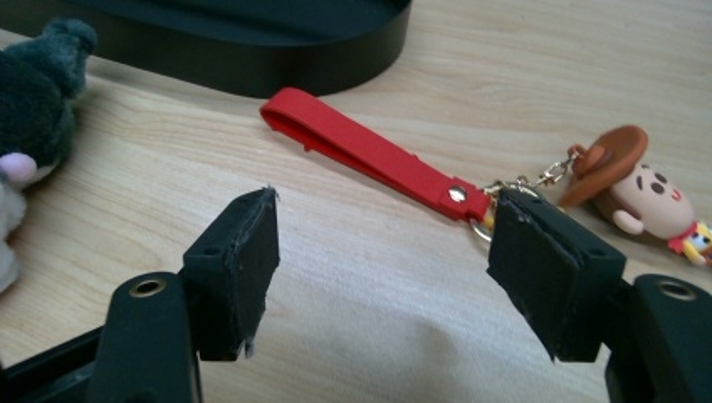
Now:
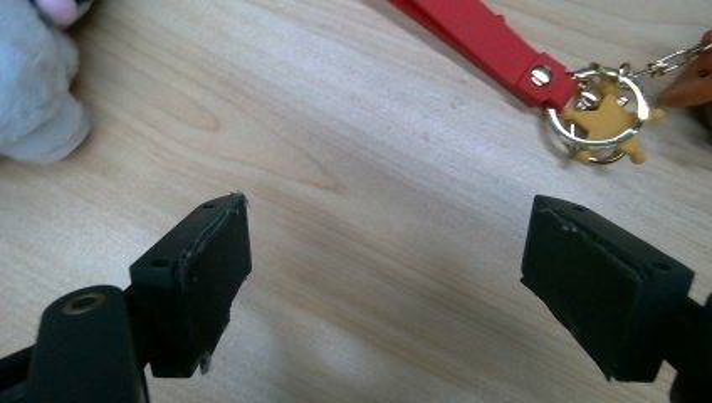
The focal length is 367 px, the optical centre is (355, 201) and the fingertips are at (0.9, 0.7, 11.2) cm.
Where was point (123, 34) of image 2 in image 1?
[76, 193]
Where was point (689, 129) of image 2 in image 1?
[594, 225]
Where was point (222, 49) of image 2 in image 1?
[172, 198]
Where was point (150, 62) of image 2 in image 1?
[98, 214]
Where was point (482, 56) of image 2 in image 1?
[406, 184]
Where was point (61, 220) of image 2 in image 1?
out of view
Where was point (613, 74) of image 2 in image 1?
[515, 187]
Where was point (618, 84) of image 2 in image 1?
[522, 194]
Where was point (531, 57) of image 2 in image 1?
[446, 182]
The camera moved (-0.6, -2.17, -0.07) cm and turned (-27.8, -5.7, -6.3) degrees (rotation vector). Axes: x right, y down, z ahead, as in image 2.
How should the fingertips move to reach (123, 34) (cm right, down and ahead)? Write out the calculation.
In image 1: (76, 193)
Lens distortion: small
Without the rotation = (76, 193) rotated by (27.8, 5.7, 6.3) degrees = (105, -28)
Disparity in y = -28 - 34 = -62 px
Pixels from centre = -28 - 201 = -229 px
Depth = (focal length * move down - pixels from centre * move ahead) / disparity = (367 * (-2.17) - (-229) * (-0.07)) / (-62) = (-796.39 - 16.03) / (-62) = -812.42 / (-62) = 13.1 cm
Right of the camera = (x - centre x) * depth / focal length = (123 - 355) * 13.1 / 367 = -8.3 cm
Down from the camera = (y - centre y) * depth / focal length = (34 - 201) * 13.1 / 367 = -6.0 cm
Offset = (right, down, depth) - fingertips = (-8.3, -6.0, 13.1) - (0.9, 0.7, 11.2) = (-9.2, -6.7, 1.9) cm
Between the fingers? no
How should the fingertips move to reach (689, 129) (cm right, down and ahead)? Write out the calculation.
In image 1: (594, 225)
Lens distortion: small
Without the rotation = (594, 225) rotated by (27.8, 5.7, 6.3) degrees = (677, 66)
Disparity in y = 66 - 129 = -63 px
Pixels from centre = 66 - 201 = -135 px
Depth = (focal length * move down - pixels from centre * move ahead) / disparity = (367 * (-2.17) - (-135) * (-0.07)) / (-63) = (-796.39 - 9.45) / (-63) = -805.84 / (-63) = 12.8 cm
Right of the camera: about 11.8 cm
Down from the camera: about -2.5 cm
Offset = (right, down, depth) - fingertips = (11.8, -2.5, 12.8) - (0.9, 0.7, 11.2) = (10.9, -3.2, 1.6) cm
Between the fingers? no
